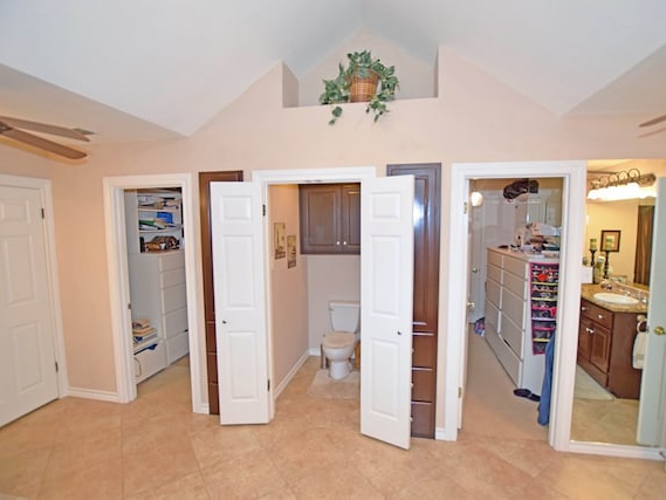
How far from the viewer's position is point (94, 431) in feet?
9.46

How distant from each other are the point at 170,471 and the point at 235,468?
460 millimetres

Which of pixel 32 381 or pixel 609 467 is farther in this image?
pixel 32 381

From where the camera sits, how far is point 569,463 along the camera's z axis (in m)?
2.34

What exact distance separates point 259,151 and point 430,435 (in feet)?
8.87

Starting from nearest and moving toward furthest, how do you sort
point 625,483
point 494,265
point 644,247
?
1. point 625,483
2. point 644,247
3. point 494,265

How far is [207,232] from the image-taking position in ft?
9.48

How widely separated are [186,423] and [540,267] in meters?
3.58

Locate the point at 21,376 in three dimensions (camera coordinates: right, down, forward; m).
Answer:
(-2.82, 1.15, 3.13)

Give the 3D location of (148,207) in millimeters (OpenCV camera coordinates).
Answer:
(-2371, -542, 4367)

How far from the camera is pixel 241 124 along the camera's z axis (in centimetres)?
281

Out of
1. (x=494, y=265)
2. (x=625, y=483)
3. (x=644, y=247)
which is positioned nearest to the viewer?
(x=625, y=483)

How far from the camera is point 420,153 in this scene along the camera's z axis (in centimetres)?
253

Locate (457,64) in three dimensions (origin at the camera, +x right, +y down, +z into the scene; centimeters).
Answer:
(92, -137, 243)

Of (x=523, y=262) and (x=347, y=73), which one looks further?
(x=523, y=262)

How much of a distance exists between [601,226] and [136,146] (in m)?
4.67

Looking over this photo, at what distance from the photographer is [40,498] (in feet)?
7.22

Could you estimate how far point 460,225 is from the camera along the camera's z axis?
251 cm

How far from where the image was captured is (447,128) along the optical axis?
2.48 meters

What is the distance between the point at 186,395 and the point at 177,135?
252 centimetres

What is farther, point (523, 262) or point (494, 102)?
point (523, 262)

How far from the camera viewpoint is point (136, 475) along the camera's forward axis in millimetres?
2360

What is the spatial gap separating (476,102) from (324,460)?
9.38 feet
